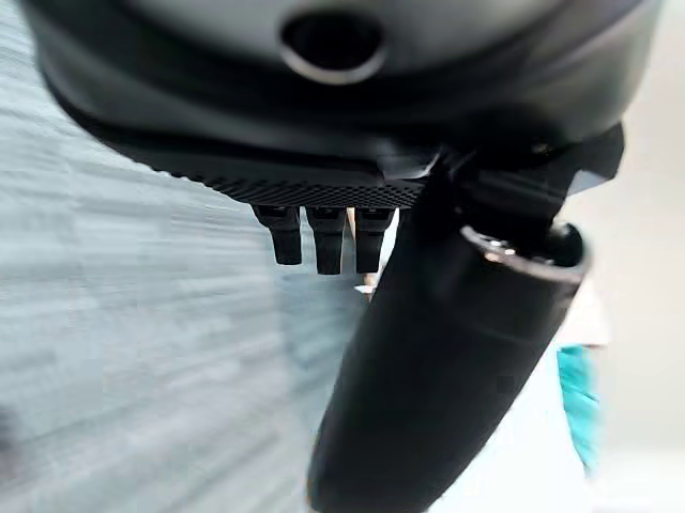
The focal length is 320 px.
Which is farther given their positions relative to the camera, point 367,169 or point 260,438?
point 260,438

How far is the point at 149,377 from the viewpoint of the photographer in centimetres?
61.1

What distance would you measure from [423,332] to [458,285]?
0.012 m

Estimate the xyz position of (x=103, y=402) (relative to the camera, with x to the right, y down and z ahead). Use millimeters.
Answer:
(-427, 224, 544)

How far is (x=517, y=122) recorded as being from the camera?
0.170 feet

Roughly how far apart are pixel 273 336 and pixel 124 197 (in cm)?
46.3

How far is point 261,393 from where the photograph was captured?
0.806m

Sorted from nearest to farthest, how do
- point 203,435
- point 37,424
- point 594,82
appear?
1. point 594,82
2. point 37,424
3. point 203,435

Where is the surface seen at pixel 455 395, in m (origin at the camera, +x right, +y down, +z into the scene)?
(0.019, 0.025, 0.065)

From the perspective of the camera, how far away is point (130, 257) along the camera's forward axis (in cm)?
63.3

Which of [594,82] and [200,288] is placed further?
[200,288]

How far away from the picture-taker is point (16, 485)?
0.433m

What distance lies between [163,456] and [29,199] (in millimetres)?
502

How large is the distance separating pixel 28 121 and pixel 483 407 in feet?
2.674

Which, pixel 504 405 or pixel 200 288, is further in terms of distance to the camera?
pixel 200 288

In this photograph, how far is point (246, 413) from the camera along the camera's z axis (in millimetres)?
763

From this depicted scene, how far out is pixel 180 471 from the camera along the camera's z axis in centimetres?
61.8

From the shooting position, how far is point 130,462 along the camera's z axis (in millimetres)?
555

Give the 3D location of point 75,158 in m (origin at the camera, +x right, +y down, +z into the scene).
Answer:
(-0.520, -0.203, 0.596)

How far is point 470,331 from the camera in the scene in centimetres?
5.9

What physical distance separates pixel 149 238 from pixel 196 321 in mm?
197

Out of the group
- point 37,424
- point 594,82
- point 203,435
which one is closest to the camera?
point 594,82

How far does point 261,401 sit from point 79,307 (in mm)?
434
